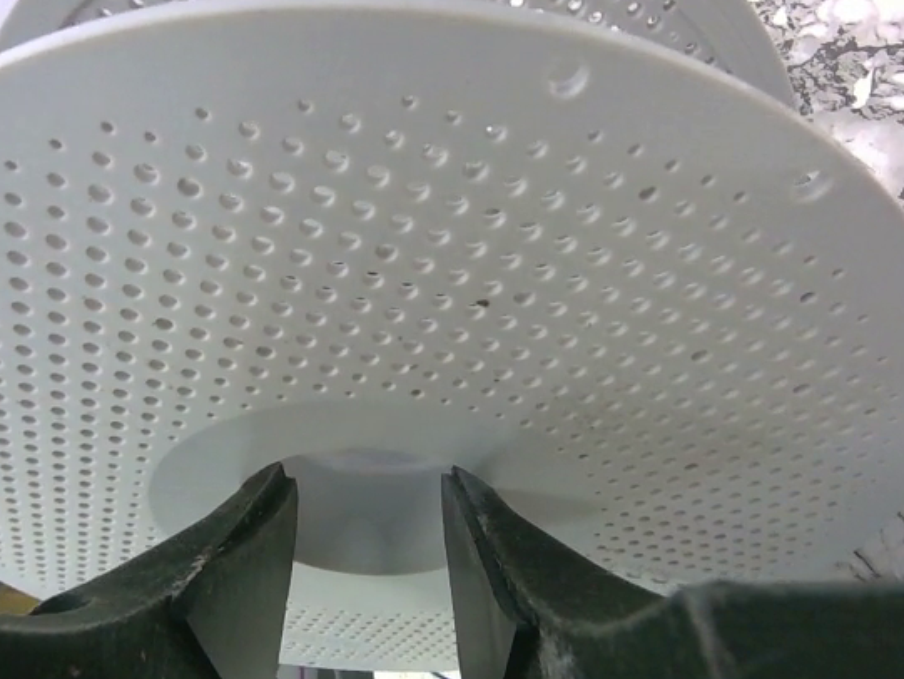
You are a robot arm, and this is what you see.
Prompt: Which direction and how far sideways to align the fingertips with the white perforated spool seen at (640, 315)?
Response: 44 mm right

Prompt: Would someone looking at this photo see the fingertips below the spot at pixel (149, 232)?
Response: yes

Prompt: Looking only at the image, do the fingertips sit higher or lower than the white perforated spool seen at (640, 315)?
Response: lower

